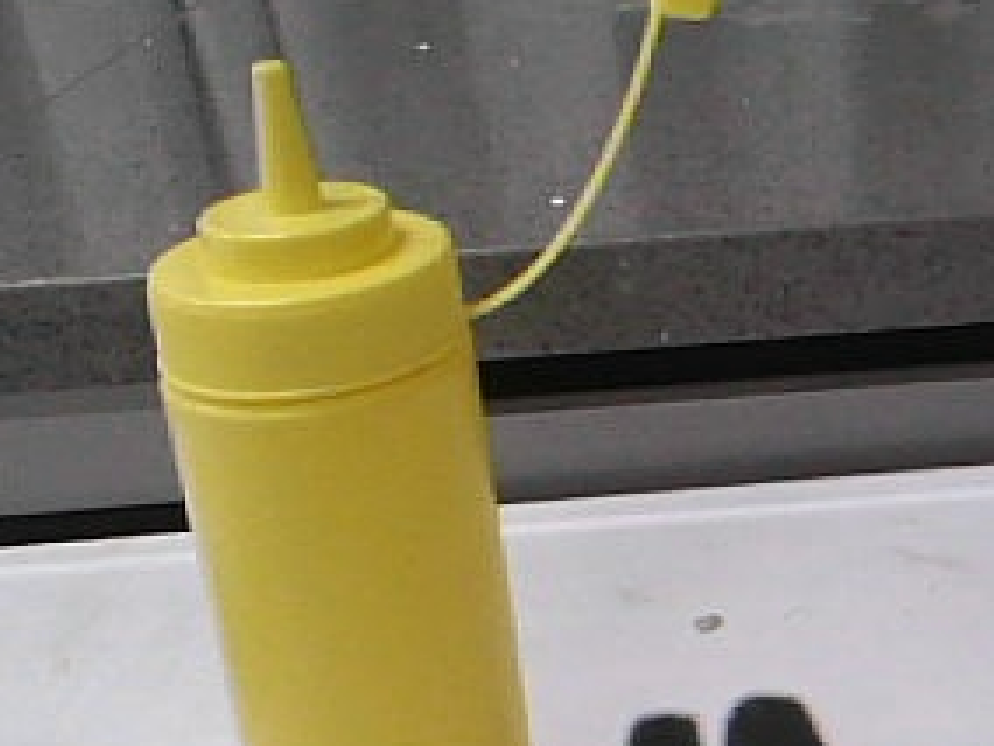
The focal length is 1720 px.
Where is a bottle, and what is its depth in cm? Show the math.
Location: (320, 373)
Endpoints: (199, 551), (491, 490)
Size in the image = √((491 - 199)² + (551 - 490)²) = 298 px
True size ≈ 6.0 cm
Distance from the camera = focal length × true size / size in the image = 1720 × 6.0 / 298 = 34.6 cm
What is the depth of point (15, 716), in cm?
50.6
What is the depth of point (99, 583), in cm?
57.8
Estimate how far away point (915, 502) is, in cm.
58.1
